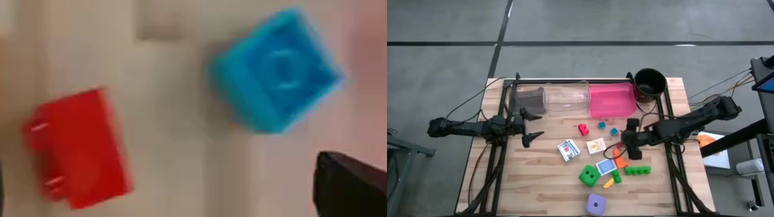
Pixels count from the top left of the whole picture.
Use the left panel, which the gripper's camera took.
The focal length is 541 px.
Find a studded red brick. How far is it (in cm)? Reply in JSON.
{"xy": [78, 148], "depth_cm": 16.0}
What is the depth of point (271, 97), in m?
0.183
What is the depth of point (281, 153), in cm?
20.8
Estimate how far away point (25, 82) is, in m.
0.184
